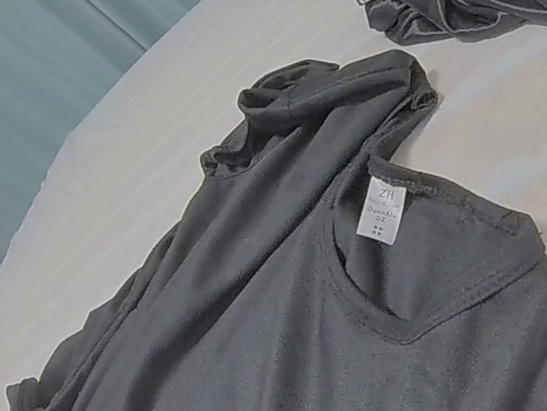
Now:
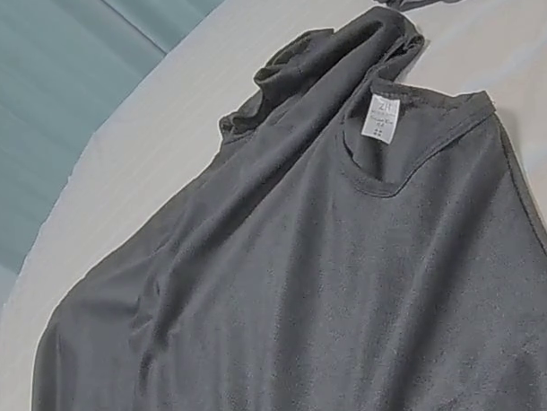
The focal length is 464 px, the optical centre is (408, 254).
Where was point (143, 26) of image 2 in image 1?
[123, 23]
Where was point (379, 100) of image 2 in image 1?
[379, 184]
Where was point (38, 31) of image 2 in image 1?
[14, 28]
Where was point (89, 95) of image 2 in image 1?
[67, 94]
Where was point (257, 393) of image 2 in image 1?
out of view
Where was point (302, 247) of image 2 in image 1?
[284, 387]
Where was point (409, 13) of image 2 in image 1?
[415, 50]
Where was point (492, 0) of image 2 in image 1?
[524, 47]
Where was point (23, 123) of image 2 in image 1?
[0, 123]
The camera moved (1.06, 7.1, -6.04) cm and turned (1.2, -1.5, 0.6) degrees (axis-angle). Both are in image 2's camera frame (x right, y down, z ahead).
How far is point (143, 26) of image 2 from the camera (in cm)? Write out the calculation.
Same point in image 1: (123, 23)
Lens distortion: too large to triangulate
Depth by eye ≈ 145.0 cm
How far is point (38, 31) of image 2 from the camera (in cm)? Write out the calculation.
Same point in image 1: (14, 28)
Lens distortion: too large to triangulate
Depth by eye ≈ 133.7 cm
